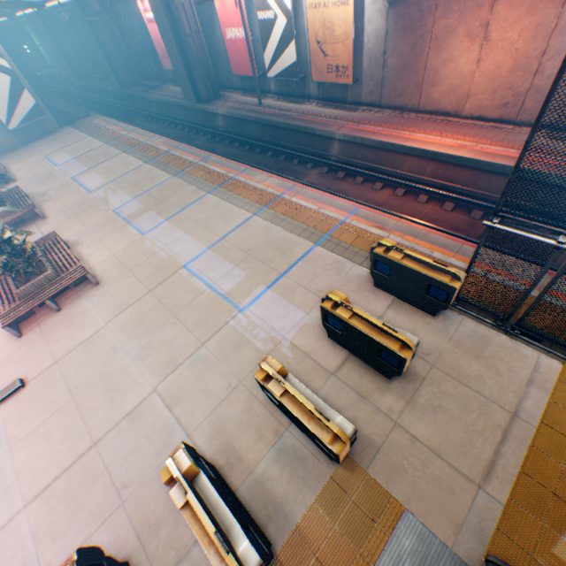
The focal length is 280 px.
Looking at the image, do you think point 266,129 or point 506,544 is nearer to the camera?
point 506,544

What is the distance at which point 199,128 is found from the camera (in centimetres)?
2052

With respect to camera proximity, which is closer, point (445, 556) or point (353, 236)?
point (445, 556)

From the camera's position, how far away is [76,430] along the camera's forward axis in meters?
6.46

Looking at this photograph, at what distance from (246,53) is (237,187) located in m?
11.3

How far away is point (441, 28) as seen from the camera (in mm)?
11109

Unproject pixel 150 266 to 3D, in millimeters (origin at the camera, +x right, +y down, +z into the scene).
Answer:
(-4570, -565, 9781)

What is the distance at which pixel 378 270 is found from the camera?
7117 mm

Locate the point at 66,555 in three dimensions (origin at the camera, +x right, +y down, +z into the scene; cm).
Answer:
(-383, 483, 501)

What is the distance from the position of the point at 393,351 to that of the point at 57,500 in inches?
282

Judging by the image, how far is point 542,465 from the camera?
4.70 meters

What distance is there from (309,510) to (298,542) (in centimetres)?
45

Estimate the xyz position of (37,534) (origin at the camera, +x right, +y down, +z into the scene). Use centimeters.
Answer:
(-458, 470, 529)

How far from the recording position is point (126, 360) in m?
7.46

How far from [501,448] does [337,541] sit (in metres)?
3.23

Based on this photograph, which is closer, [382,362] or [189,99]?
[382,362]

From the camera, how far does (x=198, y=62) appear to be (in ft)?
62.8

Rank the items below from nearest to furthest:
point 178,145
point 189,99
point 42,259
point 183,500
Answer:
point 183,500, point 42,259, point 178,145, point 189,99

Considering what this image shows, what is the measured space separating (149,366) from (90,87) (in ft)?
138

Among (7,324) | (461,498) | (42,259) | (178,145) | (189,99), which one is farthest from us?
(189,99)

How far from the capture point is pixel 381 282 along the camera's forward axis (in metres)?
7.31

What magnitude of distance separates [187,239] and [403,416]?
8.75m

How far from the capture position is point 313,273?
27.2ft
